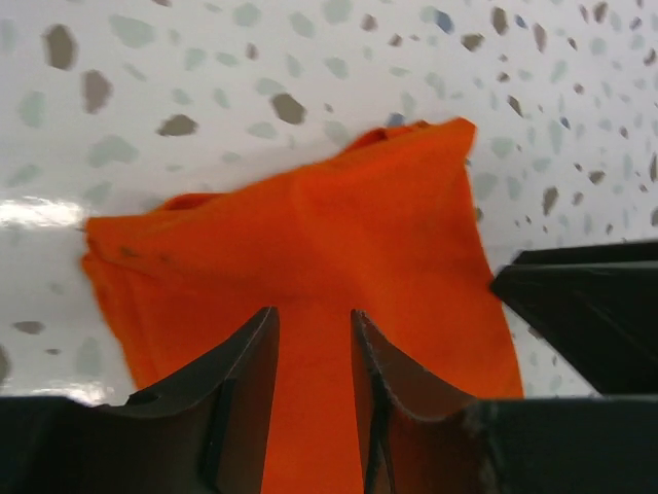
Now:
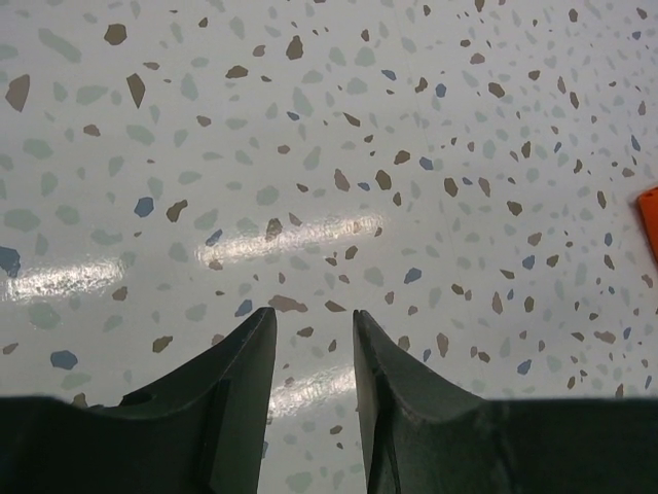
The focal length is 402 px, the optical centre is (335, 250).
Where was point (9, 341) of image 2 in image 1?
out of view
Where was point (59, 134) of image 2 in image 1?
out of view
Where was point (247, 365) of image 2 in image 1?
on the gripper
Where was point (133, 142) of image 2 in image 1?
out of view
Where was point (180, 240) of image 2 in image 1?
out of view
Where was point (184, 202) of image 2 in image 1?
out of view
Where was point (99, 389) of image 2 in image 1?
out of view
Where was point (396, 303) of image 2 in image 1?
out of view
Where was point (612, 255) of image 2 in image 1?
out of view
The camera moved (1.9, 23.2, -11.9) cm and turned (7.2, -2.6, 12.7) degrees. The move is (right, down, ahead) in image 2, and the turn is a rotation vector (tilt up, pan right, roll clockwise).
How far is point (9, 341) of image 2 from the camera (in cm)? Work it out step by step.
Same point in image 1: out of view, so can't triangulate
Depth by eye ≈ 25.1 cm
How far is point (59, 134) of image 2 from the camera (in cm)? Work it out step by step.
Same point in image 1: out of view, so can't triangulate
Depth by eye ≈ 27.8 cm
